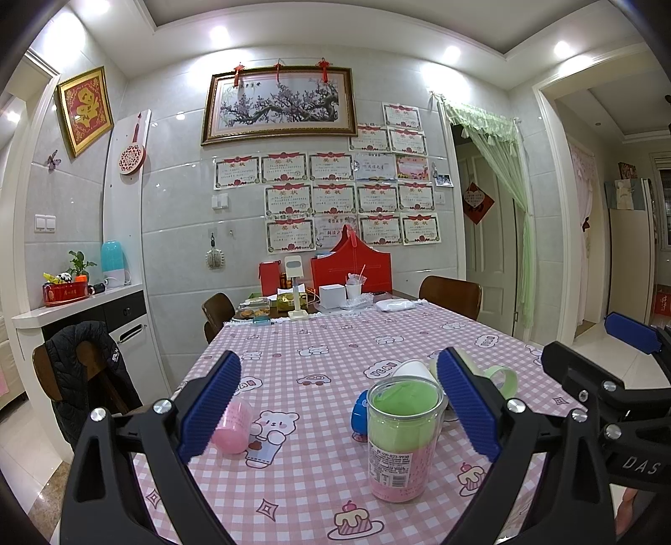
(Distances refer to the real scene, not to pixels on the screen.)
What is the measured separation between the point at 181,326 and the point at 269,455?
54.50 inches

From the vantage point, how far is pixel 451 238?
64.72 inches

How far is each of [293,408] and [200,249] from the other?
4.090 ft

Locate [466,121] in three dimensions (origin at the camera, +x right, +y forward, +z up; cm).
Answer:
(98.9, 153.2, 121.8)

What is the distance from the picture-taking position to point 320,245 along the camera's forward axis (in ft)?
4.850

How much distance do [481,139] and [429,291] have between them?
4.567ft

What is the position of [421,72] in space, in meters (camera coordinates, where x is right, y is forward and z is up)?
(0.659, 1.463, 1.632)

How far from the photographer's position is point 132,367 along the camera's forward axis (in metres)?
1.005

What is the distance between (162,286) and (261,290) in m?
0.636

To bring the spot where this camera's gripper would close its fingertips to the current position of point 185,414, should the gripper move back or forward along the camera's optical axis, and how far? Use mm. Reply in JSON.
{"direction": "back", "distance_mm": 65}

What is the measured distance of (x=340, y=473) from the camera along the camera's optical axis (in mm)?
248

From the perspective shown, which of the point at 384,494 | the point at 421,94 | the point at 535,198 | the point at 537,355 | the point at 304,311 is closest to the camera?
the point at 384,494

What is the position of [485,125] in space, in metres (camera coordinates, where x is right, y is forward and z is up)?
(1.216, 1.578, 1.272)

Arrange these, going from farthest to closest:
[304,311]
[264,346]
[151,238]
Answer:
[151,238] → [304,311] → [264,346]

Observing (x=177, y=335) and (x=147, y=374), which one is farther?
(x=177, y=335)

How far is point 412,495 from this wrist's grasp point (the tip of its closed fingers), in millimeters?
212

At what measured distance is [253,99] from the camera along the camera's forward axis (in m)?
1.264

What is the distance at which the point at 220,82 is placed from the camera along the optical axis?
3.907 ft

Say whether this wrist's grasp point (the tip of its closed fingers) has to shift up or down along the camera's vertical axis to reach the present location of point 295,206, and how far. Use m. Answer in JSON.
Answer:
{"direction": "up", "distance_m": 0.456}

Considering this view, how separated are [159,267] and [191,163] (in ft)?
2.153

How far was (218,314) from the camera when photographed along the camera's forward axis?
0.998m

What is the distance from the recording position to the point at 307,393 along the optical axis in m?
0.447

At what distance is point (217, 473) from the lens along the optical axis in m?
0.232

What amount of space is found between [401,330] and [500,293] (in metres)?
1.989

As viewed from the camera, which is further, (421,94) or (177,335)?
(421,94)

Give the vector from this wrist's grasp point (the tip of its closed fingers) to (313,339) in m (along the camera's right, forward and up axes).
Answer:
(-0.067, 0.602, -0.136)

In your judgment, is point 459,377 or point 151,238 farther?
point 151,238
